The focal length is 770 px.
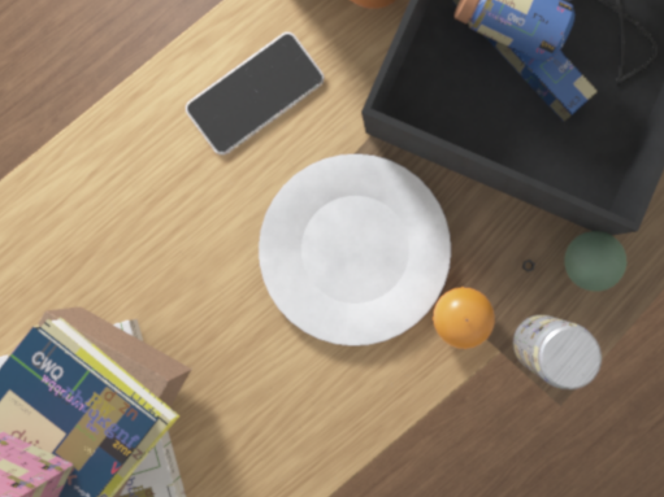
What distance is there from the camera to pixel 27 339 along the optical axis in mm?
749

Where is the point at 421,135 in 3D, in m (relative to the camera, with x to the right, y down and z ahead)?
(0.089, -0.112, 0.759)

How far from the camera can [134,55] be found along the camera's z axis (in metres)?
1.699

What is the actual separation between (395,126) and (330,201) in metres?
0.152

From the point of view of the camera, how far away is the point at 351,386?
87.8 centimetres

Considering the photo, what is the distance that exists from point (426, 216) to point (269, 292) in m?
0.196

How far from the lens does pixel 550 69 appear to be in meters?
0.818

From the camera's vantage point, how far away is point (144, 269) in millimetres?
901

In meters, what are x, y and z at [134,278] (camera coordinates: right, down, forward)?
(-0.223, 0.034, 0.902)

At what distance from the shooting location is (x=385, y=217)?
0.876 m

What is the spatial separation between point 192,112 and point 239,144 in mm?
64

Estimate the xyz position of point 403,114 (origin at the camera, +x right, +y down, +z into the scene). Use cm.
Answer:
(8.2, -15.4, 87.9)

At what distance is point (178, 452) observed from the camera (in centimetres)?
89.2

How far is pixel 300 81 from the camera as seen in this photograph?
885mm

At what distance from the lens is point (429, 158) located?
2.834ft
